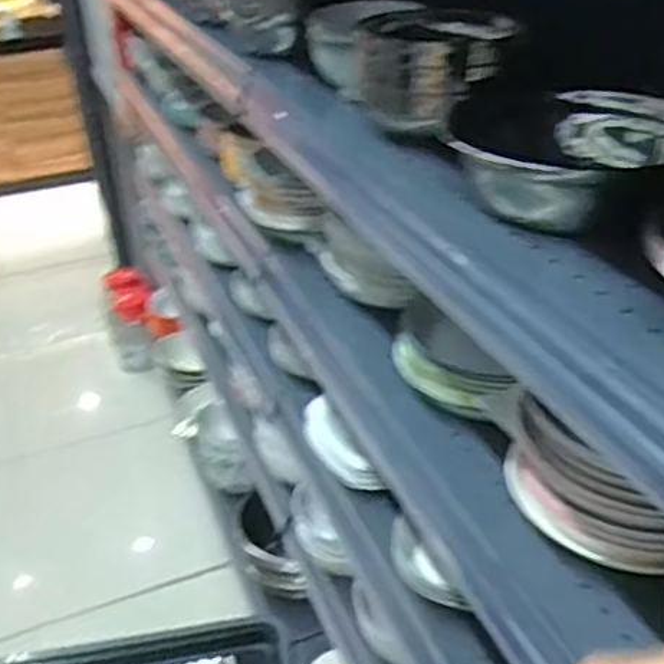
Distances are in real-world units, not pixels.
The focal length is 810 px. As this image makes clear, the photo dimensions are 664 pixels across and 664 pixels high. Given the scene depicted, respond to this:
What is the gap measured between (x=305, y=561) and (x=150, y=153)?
97.9 centimetres

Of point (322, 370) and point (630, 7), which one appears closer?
point (630, 7)

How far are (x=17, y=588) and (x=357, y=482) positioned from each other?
1.956 metres

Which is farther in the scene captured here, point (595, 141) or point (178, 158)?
point (178, 158)

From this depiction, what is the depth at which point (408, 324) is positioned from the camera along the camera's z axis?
798mm

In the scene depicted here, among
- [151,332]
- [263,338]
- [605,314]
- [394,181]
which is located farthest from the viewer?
[151,332]

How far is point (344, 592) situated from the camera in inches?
44.73

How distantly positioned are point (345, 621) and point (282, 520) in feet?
0.723

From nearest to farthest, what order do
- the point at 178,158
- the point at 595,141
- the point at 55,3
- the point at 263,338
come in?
the point at 595,141, the point at 263,338, the point at 178,158, the point at 55,3

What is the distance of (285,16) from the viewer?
3.488 ft

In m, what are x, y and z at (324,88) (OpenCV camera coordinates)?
(-0.009, -0.275, 0.911)

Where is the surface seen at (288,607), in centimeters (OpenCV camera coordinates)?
(-8.3, 52.1, 155.2)

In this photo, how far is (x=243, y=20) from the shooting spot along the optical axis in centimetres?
103.7

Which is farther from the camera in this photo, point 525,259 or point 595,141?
point 595,141

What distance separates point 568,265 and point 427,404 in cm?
28.0

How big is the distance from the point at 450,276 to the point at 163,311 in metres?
1.534

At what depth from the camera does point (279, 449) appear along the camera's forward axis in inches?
49.76

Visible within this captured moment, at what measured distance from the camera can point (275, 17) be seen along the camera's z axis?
3.470 ft

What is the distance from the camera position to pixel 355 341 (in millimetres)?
893

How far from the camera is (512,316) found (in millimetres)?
525

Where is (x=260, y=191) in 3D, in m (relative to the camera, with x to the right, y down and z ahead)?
(-0.098, -0.193, 1.112)

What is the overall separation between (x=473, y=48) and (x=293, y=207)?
0.442 m

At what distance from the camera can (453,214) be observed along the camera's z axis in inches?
25.22
